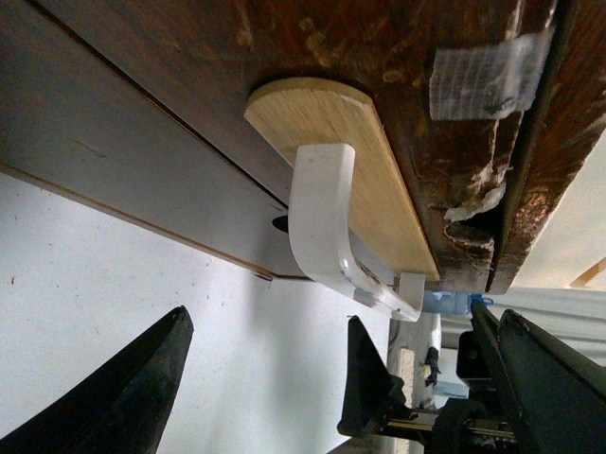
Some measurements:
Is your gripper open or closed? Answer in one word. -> Open
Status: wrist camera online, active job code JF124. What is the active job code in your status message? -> The active job code is JF124.
What distance separates the spot at pixel (305, 130) from the handle located at (322, 228)? -> Estimated: 0.9 in.
Next: the spot at pixel (57, 191) or the spot at pixel (305, 130), which is closer to the camera? -> Going with the spot at pixel (305, 130).
Where along the depth axis is the spot at pixel (208, 90), counting from the camera? -> Somewhere near 3.1 in.
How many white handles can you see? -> There is one white handle.
For this image, determine the depth of the spot at pixel (169, 148). -> About 4.4 in from the camera.
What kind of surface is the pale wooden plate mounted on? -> It is mounted on a dark brown, worn wooden surface.
